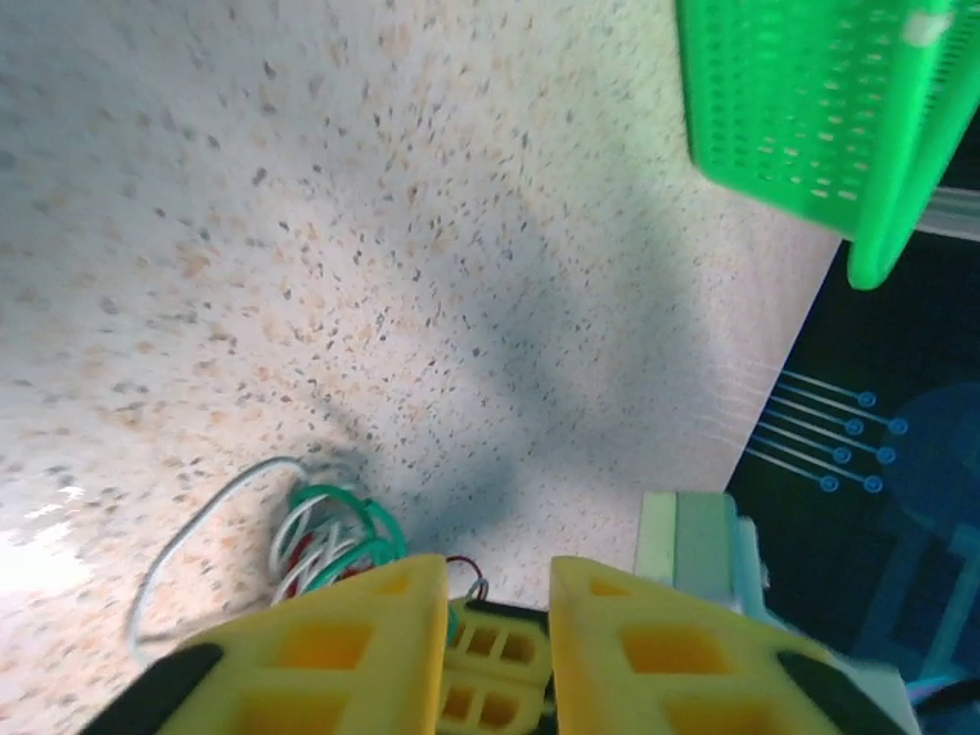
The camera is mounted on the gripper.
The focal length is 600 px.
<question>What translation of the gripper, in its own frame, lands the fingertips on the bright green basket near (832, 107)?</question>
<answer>The gripper should go 12 cm to the right, 6 cm up and 17 cm forward.</answer>
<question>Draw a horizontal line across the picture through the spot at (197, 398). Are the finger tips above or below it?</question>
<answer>In the picture, the finger tips are below the spot at (197, 398).</answer>
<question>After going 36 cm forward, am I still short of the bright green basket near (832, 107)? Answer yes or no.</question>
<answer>No</answer>
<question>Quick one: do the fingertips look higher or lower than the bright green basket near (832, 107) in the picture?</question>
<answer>In the picture, the fingertips appear lower than the bright green basket near (832, 107).</answer>
